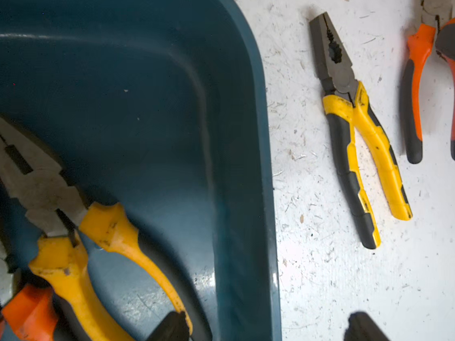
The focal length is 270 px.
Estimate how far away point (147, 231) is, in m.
0.166
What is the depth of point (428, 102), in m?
0.259
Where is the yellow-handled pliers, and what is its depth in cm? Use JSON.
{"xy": [346, 99], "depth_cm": 20.1}
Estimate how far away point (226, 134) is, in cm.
16.0
